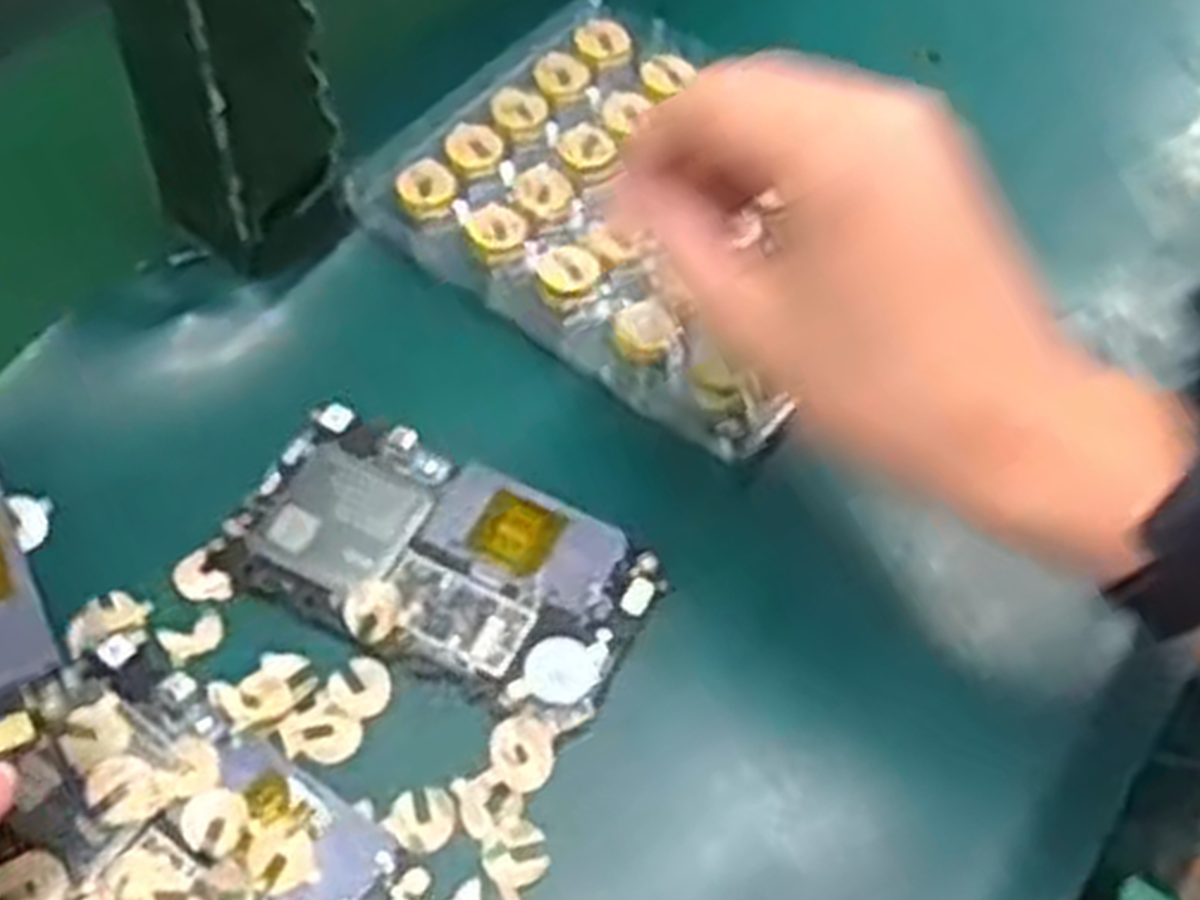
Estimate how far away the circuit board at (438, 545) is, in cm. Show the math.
Edges: (261, 483), (624, 651)
Actual span ≈ 12.2 cm
Apparent span = sqrt((624 - 261)^2 + (651 - 483)^2) = 400 px
Focal length ≈ 1610 px
Depth = focal length * actual span / apparent span = 1610 * 12.2 / 400 = 49.1 cm
